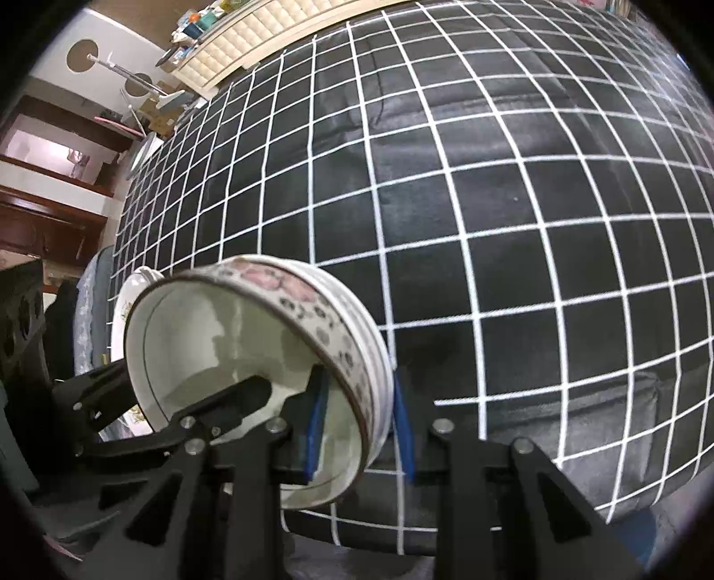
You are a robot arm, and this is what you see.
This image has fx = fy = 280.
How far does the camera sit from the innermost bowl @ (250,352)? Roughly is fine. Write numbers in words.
fourteen centimetres
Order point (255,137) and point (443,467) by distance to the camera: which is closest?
point (443,467)
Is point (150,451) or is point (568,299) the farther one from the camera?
point (568,299)
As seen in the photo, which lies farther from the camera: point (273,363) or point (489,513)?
point (273,363)
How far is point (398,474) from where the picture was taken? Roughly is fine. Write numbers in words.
fifteen centimetres
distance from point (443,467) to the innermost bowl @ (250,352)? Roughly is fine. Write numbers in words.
twelve centimetres
